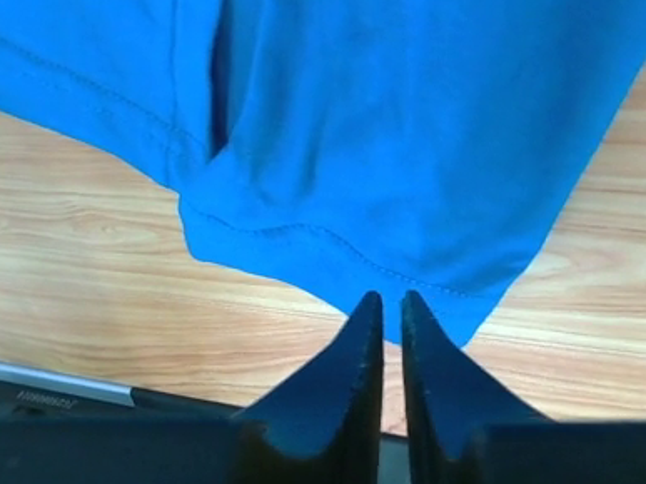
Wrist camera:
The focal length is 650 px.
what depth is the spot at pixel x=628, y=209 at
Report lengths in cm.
about 15.0 centimeters

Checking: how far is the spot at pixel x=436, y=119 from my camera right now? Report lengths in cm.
about 15.1 centimeters

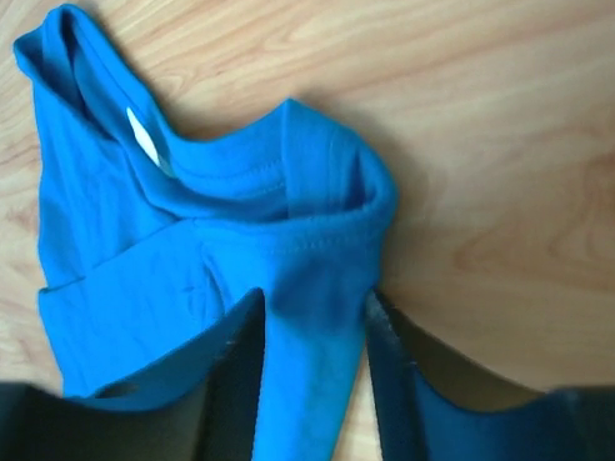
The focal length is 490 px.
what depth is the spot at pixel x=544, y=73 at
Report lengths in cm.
about 10.4 centimeters

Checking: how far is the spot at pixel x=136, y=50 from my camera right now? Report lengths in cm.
about 20.3 centimeters

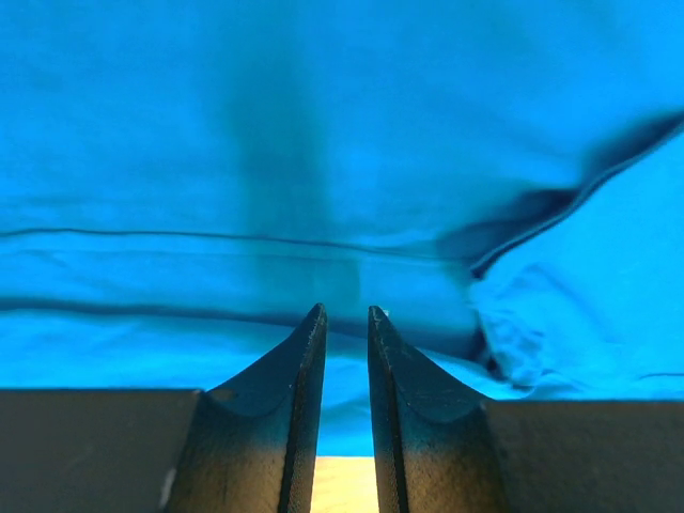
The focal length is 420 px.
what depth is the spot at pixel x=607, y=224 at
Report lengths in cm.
about 14.9 centimeters

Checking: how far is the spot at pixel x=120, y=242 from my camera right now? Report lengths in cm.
about 13.4 centimeters

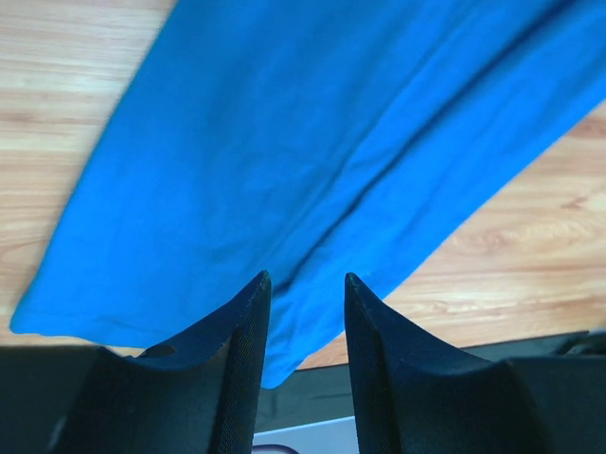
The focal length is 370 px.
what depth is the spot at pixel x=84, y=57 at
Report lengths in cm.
about 15.4 centimeters

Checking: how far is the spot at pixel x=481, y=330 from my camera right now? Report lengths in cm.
about 40.6 centimeters

